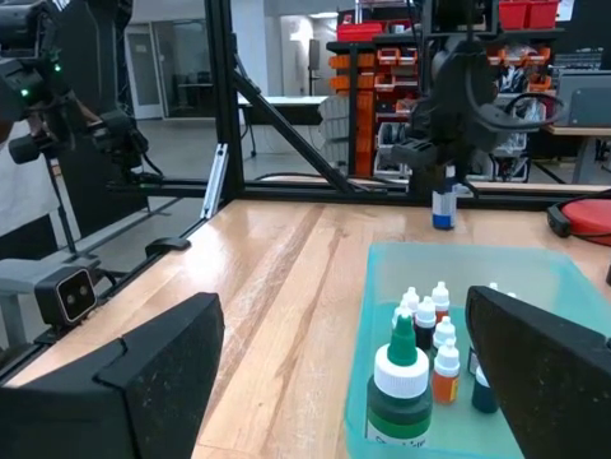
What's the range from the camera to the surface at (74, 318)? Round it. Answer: approximately 0.4 m
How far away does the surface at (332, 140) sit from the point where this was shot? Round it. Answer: approximately 2.5 m
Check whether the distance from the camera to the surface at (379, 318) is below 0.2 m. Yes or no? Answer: no
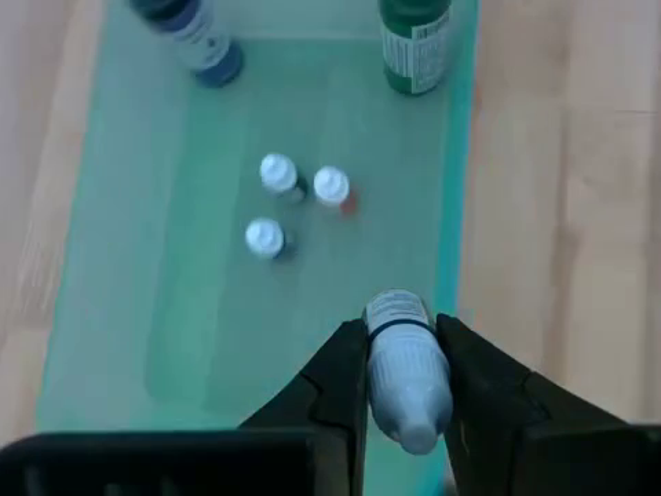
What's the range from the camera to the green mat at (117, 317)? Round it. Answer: approximately 0.3 m
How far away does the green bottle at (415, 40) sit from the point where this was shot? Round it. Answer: approximately 0.2 m
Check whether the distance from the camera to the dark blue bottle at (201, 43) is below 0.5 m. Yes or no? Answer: yes
